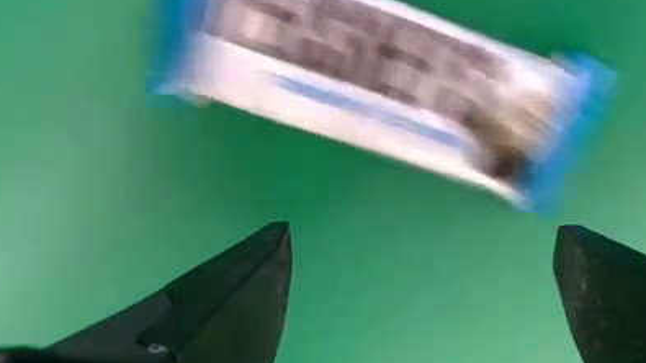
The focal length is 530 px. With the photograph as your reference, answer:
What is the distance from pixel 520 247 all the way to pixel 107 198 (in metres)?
0.091

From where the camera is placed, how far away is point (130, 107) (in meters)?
0.106

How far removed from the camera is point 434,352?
0.432 ft

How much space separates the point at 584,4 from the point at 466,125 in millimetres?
32

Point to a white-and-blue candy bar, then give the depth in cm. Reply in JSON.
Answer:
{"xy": [380, 80], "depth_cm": 9.8}

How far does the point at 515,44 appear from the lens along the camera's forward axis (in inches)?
3.92

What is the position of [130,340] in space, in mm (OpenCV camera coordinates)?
(-23, 19, 66)

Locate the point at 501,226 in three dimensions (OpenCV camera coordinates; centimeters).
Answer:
(4.0, 1.0, 11.6)

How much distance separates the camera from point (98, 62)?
0.103 meters

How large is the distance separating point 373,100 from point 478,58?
0.069 feet

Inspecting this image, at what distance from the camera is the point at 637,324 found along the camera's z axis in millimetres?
74

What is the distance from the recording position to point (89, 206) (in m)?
0.116

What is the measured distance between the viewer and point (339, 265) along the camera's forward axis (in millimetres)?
121

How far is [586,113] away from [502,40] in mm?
24

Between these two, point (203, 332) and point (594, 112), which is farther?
point (594, 112)

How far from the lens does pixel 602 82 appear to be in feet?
0.334

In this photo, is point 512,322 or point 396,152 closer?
point 396,152

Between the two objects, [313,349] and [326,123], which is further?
[313,349]
